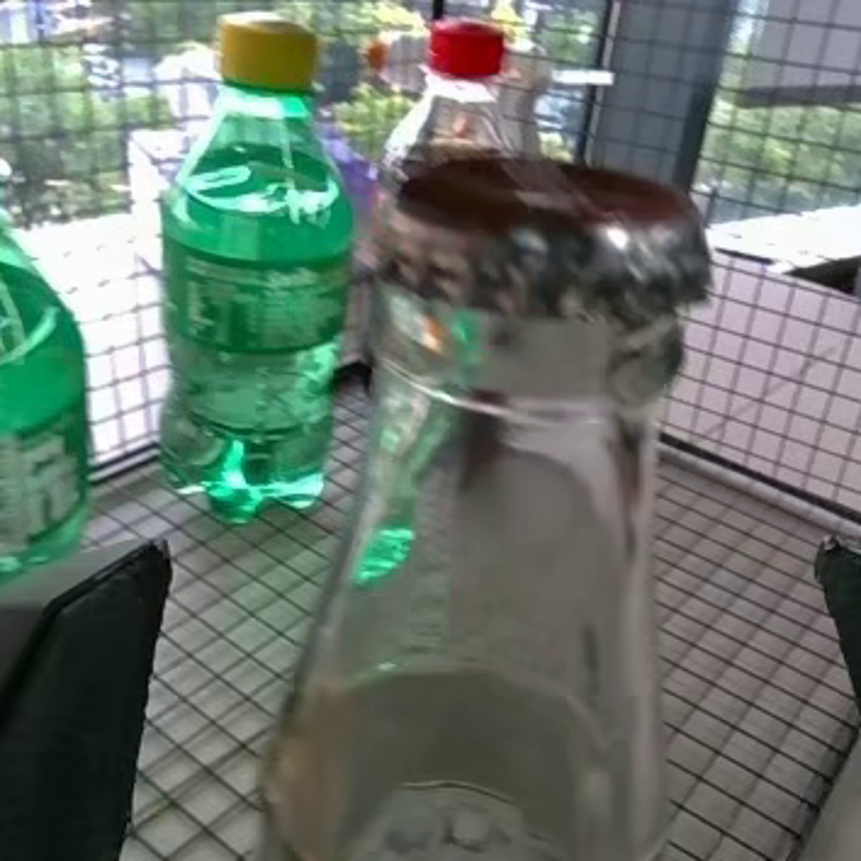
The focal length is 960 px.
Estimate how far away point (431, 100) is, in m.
0.35
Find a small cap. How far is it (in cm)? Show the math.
Position in the image: (268, 49)
Endpoints: (220, 52), (317, 52)
Size in pixels = 317 - 220 = 97 px
True size: about 2.8 cm
Distance from the camera = focal length * true size / size in pixels = 960 * 2.8 / 97 = 27.7 cm
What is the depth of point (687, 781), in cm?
25.8
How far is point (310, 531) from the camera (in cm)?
34.1
